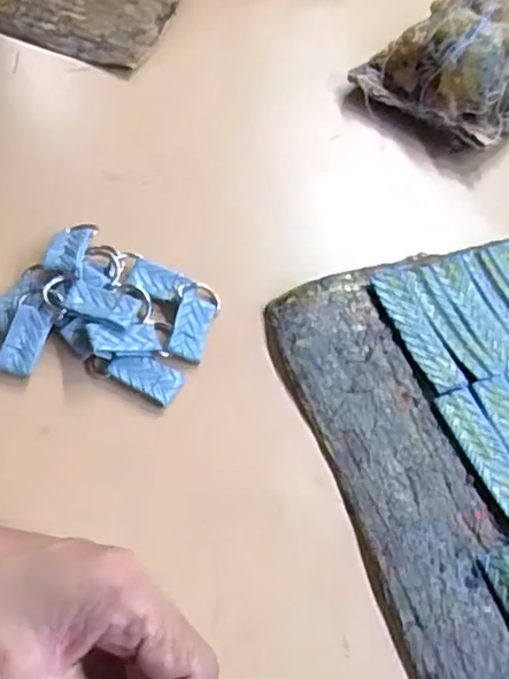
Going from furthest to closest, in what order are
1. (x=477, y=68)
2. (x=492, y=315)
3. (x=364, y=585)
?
(x=477, y=68), (x=492, y=315), (x=364, y=585)

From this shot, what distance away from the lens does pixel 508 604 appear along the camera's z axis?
293 mm

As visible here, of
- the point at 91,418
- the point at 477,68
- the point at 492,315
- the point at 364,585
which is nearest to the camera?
the point at 364,585

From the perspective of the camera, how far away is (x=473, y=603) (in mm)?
296

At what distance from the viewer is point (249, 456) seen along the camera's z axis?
329 millimetres

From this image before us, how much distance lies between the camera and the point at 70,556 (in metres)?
0.199

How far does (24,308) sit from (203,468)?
4.89 inches

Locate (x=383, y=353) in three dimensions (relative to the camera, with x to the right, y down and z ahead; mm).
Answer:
(68, 8, 365)

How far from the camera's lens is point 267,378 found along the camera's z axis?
13.87 inches

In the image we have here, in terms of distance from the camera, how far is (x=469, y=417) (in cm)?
34.3

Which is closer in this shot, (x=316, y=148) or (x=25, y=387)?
(x=25, y=387)

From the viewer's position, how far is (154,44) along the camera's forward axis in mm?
496

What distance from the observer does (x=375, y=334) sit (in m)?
0.371

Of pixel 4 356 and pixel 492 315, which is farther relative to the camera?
pixel 492 315

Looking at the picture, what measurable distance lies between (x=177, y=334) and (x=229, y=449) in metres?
0.066

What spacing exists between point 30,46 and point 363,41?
0.245 metres

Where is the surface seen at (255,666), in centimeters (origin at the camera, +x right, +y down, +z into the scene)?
(0.0, 13.8, 28.2)

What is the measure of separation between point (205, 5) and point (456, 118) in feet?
0.694

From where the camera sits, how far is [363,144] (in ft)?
1.563

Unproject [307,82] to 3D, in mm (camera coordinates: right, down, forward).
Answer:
(37, -183, 499)

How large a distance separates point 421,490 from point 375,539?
3.5cm

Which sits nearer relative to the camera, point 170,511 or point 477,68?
point 170,511

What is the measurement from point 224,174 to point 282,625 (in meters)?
0.345
